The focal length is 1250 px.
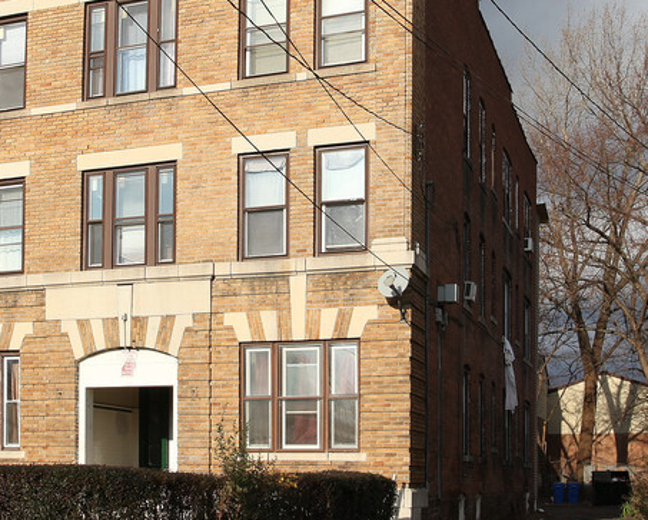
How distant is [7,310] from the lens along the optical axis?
23.0 m

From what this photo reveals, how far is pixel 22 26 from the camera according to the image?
2354cm

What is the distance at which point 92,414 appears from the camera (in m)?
22.5

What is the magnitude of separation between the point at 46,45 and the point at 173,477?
42.6 feet

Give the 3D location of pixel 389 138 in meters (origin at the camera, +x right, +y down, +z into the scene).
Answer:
(1.07, -1.99, 20.52)

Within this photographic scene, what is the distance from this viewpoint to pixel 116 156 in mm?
22345

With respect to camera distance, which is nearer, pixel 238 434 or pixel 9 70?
pixel 238 434

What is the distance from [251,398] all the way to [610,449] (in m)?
37.5

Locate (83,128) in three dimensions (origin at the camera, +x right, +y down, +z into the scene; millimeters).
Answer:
(-4417, -2412, 22652)

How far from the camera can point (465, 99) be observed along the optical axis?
26025 mm

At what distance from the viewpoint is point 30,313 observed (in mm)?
22802

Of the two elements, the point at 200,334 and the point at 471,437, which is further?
the point at 471,437

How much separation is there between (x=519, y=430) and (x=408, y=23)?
60.2ft

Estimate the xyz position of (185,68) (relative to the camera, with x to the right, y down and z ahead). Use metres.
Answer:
(-2.46, -3.40, 21.90)

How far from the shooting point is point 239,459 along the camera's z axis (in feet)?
43.4

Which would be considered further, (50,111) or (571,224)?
(571,224)

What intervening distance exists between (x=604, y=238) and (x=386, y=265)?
27.1 m

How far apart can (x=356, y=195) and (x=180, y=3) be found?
4807 mm

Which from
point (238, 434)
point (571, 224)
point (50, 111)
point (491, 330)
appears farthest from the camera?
point (571, 224)

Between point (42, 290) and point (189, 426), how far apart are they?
3.86 m

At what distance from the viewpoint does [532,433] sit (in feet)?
125

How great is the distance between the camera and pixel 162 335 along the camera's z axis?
2176cm

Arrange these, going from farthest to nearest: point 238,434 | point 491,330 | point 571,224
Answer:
point 571,224
point 491,330
point 238,434
